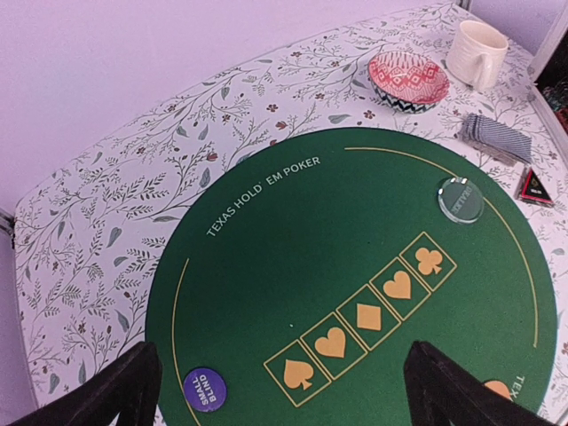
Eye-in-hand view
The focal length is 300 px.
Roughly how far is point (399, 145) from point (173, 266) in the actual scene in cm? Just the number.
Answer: 32.2
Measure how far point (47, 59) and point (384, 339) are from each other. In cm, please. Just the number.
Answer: 55.5
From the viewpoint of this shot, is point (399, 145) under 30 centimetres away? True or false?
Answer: False.
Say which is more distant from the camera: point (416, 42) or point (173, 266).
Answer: point (416, 42)
